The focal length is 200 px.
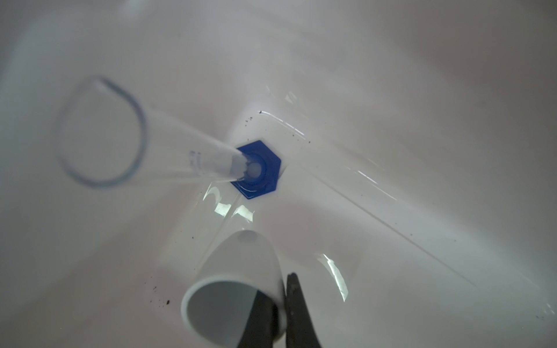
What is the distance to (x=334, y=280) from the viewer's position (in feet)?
0.509

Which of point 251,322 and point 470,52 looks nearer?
point 251,322

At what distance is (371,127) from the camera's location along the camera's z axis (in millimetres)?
145

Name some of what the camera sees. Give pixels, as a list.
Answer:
- small white dish (231,265)
- blue-based cylinder (187,156)

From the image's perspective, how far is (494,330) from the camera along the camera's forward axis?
148 millimetres

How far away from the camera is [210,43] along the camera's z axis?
0.518 feet

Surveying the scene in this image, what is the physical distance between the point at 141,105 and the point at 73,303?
0.178 m

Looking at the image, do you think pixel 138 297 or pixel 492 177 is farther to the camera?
pixel 138 297

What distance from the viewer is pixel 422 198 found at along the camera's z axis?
0.145 m

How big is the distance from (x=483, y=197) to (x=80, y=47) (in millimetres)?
338

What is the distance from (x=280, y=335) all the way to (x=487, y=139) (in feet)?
0.582

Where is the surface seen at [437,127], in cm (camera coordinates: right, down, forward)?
(11.5, -3.1, 13.9)

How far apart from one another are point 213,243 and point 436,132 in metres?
0.186

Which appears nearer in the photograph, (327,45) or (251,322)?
(251,322)

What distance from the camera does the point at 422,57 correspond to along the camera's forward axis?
0.453 ft

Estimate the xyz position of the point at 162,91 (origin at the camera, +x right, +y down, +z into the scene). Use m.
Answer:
(-0.096, -0.065, 0.163)

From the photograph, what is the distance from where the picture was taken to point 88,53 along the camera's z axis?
0.543ft

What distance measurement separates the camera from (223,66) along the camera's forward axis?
0.157m
